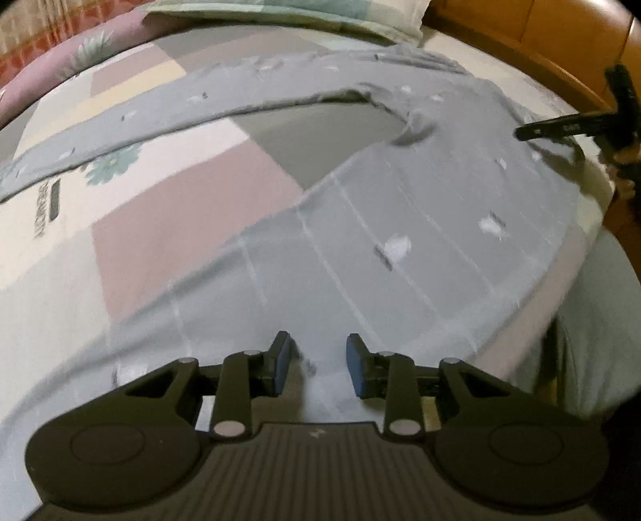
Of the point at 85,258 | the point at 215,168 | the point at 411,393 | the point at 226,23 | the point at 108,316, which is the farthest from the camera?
the point at 226,23

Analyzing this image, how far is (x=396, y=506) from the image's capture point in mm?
38

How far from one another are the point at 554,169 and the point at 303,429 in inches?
16.07

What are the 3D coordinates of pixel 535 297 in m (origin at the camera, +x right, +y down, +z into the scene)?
(0.170, 0.022, 0.189)

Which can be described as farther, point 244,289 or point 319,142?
point 319,142

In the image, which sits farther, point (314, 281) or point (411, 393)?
point (314, 281)

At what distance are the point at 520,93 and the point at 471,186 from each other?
1.267ft

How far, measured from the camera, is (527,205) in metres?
0.237

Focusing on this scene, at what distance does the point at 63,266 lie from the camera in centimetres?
18.4

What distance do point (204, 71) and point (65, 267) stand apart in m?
0.346

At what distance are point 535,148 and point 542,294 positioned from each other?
0.231 metres

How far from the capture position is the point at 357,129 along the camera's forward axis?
0.902ft

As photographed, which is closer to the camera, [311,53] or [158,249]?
[158,249]

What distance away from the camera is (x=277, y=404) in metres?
0.148

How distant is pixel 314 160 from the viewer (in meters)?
0.247

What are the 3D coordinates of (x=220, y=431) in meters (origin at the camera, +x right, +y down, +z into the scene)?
(-0.022, 0.037, 0.058)

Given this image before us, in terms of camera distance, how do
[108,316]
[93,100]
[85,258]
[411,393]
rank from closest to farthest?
[411,393], [108,316], [85,258], [93,100]

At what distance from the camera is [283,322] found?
17.2 centimetres

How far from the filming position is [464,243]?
0.680 ft

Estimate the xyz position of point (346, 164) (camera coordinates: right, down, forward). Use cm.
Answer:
(2.4, -8.9, 24.2)

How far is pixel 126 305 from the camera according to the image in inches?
6.77

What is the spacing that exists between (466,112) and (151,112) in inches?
15.85

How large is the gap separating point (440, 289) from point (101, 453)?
0.195m
